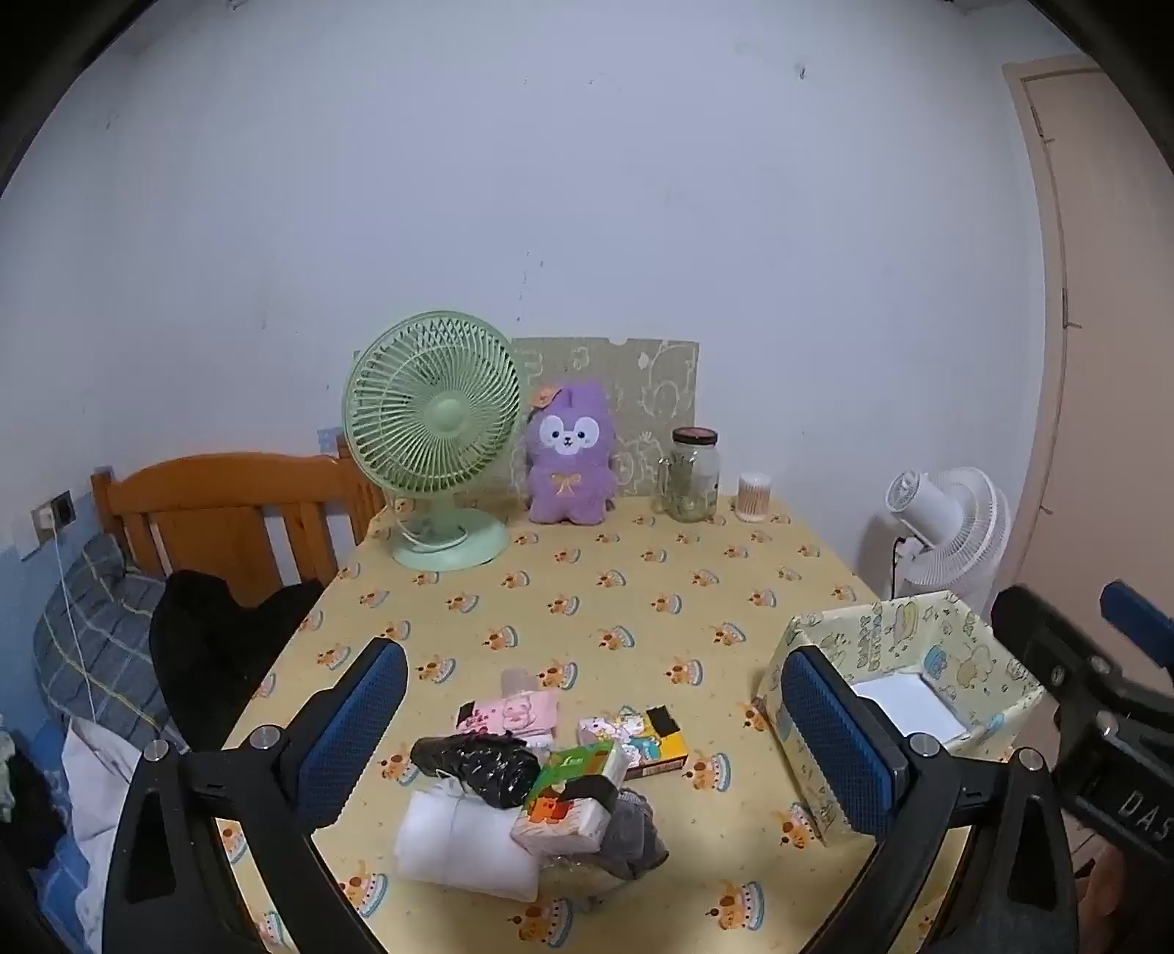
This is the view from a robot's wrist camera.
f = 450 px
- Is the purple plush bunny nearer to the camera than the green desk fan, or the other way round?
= green desk fan
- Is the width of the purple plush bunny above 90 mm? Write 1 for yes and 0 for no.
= 1
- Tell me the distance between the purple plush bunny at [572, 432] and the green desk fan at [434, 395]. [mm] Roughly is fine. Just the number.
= 268
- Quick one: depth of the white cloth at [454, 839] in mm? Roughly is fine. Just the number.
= 214
